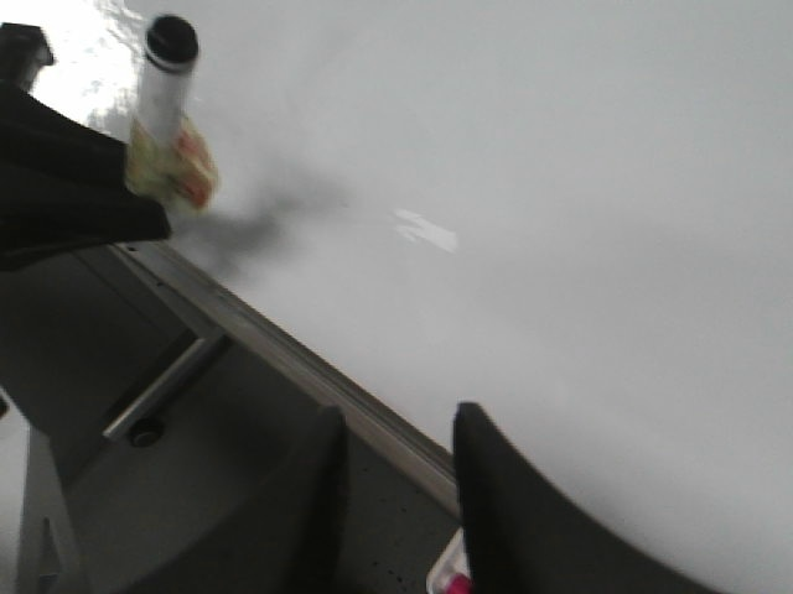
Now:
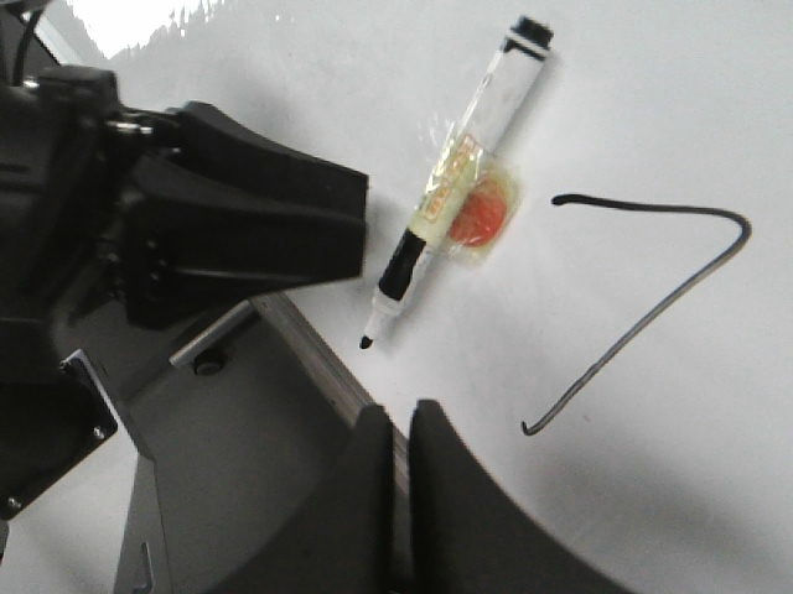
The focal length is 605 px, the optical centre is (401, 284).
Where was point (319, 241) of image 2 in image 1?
moved
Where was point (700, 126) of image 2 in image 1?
out of view
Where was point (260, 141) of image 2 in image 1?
moved
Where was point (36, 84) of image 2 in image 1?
moved
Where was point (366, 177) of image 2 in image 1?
moved
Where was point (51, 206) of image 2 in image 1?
moved
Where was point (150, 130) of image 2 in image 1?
moved
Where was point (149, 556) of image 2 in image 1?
[51, 532]
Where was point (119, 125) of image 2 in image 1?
moved
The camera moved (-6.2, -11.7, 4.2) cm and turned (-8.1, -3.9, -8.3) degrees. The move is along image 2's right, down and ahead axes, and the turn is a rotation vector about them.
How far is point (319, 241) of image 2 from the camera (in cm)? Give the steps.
Match in image 1: it moved, so can't triangulate
Estimated depth ≈ 20.5 cm
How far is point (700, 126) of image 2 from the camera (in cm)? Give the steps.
Match in image 1: out of view, so can't triangulate
Estimated depth ≈ 18.5 cm
